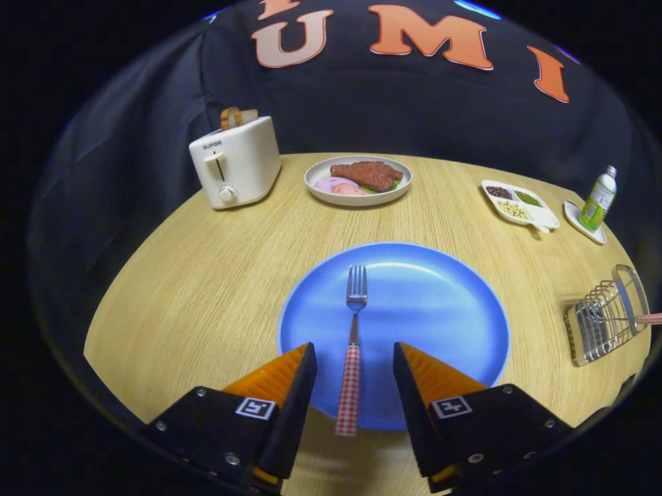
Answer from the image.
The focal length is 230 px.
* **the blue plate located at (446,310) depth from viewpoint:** 18.7 cm
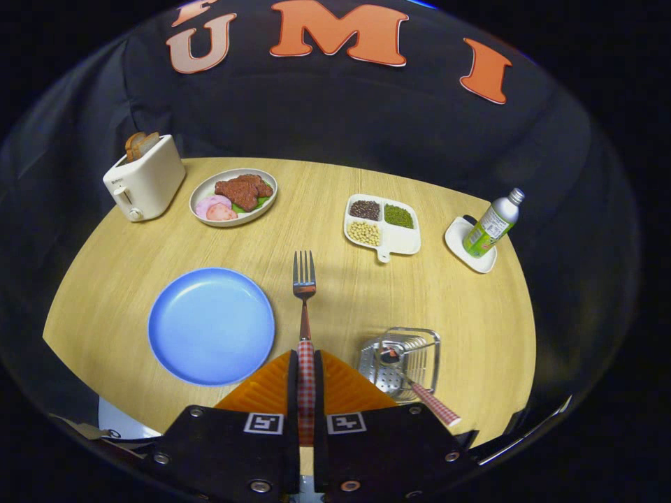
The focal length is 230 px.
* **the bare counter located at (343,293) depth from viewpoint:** 35.4 cm
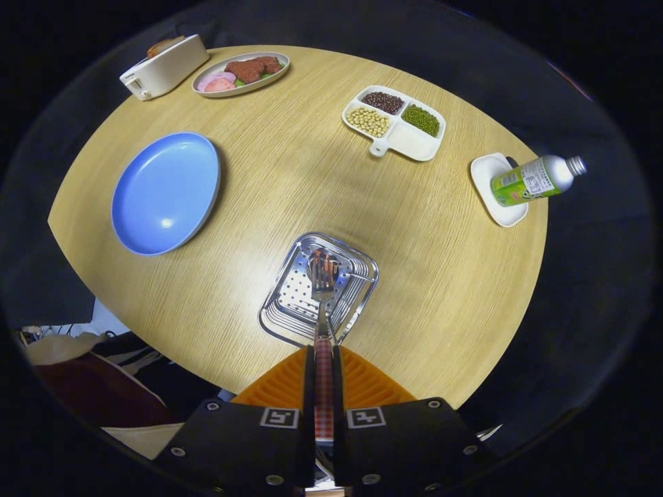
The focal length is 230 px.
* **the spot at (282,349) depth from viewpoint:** 25.9 cm
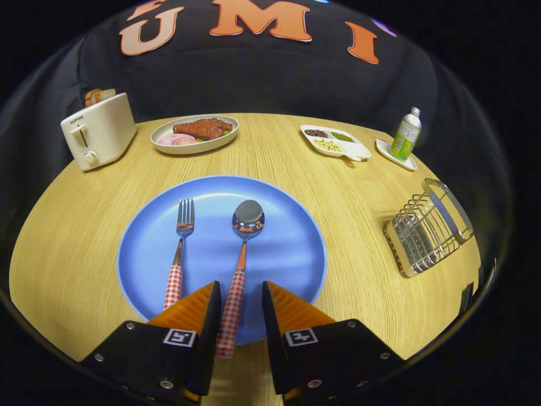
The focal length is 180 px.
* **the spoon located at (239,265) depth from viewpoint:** 15.9 cm
